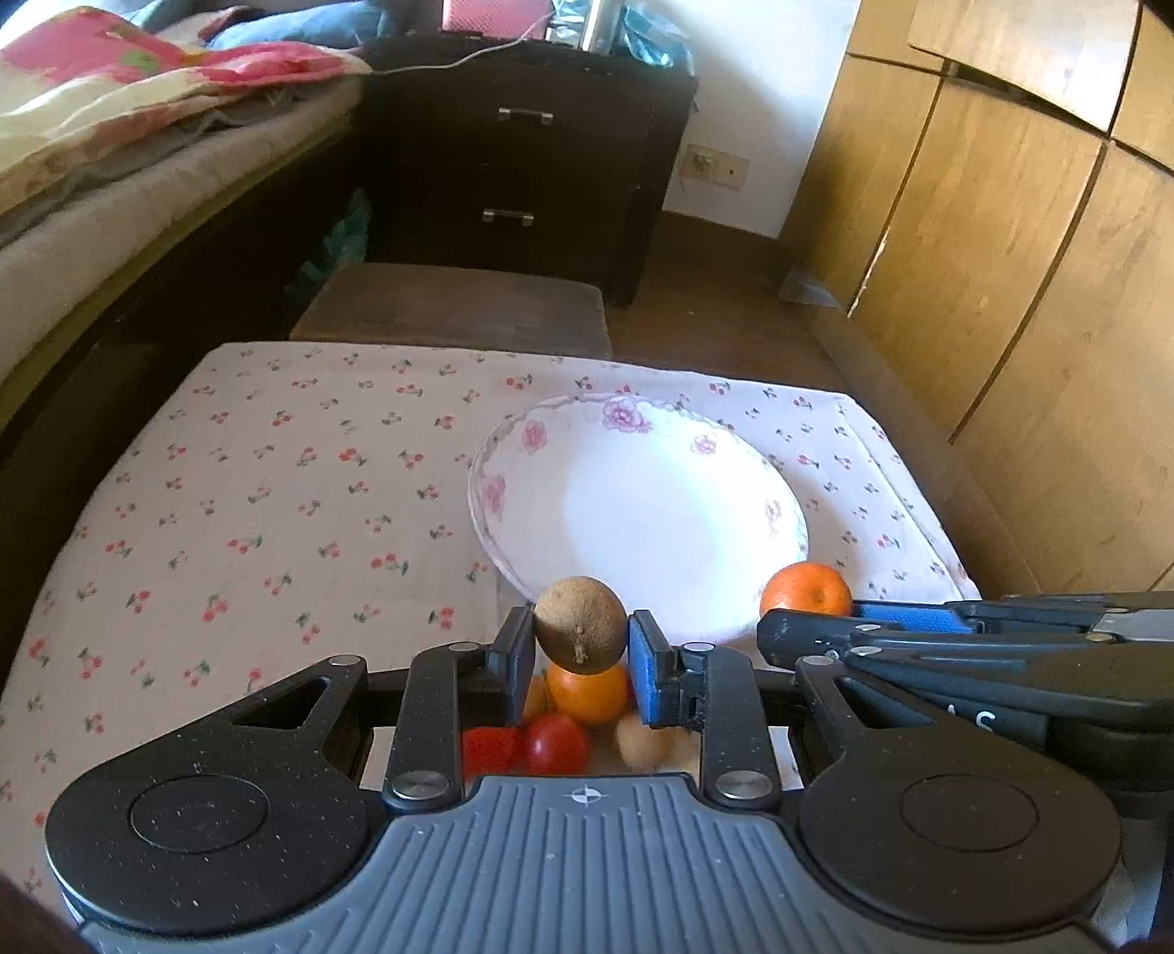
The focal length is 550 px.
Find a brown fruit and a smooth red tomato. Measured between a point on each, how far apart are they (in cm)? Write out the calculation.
Brown fruit: pixel (580, 621), depth ≈ 14.4 cm
Smooth red tomato: pixel (556, 746), depth ≈ 19.5 cm
Difference in the image plane ≈ 6.3 cm
Depth difference = 19.5 − 14.4 = 5.1 cm
Total distance = √(difference in the image plane² + depth difference²) = √(6.3² + 5.1²) = 8.1 cm
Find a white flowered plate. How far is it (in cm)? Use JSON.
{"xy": [629, 492], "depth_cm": 32.7}
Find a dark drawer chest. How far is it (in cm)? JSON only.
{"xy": [532, 157], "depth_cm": 82.3}
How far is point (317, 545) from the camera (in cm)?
26.0
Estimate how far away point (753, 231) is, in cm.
132.5
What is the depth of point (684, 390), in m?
0.424
